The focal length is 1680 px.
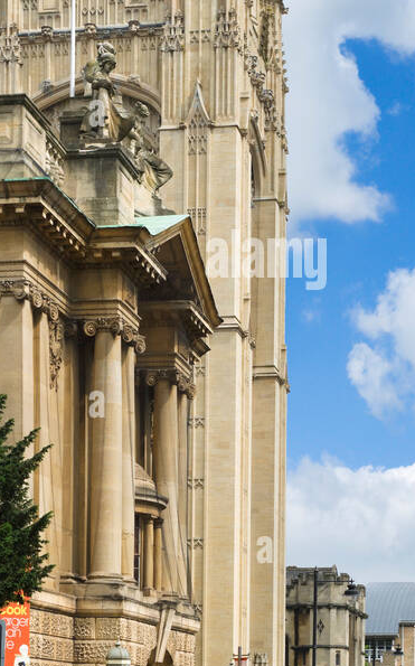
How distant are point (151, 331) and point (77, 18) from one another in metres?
30.1

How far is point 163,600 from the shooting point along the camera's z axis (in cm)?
3886

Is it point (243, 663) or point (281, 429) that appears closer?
point (243, 663)

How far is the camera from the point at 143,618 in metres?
36.8

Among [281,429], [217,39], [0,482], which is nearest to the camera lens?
[0,482]

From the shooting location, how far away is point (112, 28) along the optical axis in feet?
223

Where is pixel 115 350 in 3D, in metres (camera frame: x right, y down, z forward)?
(-1.98, 0.39, 36.41)

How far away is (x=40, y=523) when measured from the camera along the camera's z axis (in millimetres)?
24432

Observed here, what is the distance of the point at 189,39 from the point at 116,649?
3726 centimetres

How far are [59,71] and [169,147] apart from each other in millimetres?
6321

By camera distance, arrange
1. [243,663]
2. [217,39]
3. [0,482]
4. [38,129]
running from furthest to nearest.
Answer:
[217,39] > [243,663] > [38,129] > [0,482]

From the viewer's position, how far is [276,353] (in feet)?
259

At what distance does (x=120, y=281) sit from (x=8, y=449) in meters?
11.2

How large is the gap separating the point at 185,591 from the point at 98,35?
3157cm

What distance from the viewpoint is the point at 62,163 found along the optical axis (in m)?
36.4

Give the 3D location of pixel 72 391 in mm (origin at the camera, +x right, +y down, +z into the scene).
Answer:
(-2893, 1243, 36048)

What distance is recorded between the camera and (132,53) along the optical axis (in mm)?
67951

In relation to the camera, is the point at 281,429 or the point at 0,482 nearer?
the point at 0,482

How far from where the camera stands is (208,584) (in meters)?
63.6

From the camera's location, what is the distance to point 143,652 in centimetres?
3707

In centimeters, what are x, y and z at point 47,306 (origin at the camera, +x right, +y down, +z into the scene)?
(-327, -55, 3448)

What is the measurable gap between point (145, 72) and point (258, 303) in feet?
51.3

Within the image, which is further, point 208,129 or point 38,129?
point 208,129
